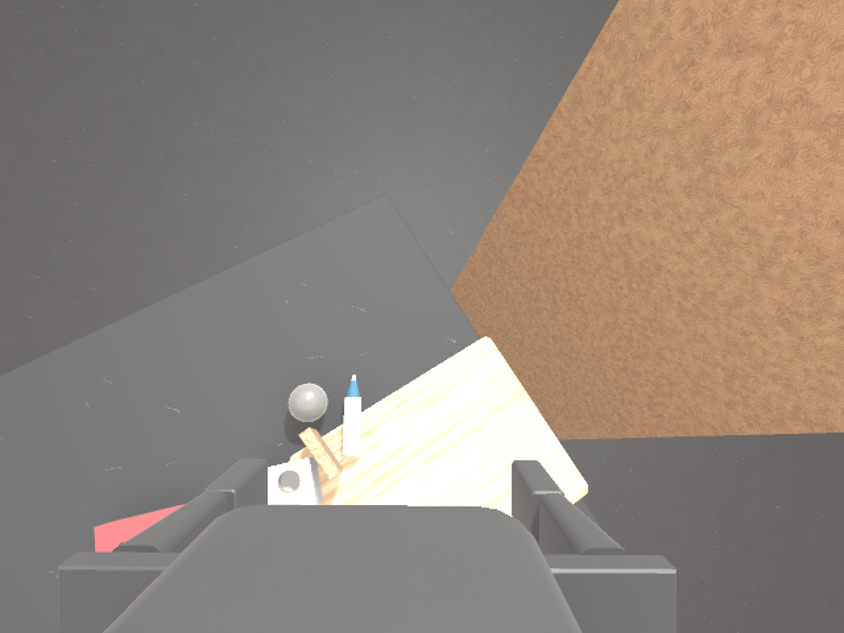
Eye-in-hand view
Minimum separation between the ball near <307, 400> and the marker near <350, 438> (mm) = 18
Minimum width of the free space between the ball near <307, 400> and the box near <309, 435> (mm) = 9
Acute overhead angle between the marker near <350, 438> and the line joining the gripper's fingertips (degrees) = 90
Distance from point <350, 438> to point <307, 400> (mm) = 60
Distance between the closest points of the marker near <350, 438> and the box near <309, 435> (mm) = 7
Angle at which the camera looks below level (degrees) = 72
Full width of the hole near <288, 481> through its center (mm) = 20
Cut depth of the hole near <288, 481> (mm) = 18
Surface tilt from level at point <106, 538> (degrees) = 0
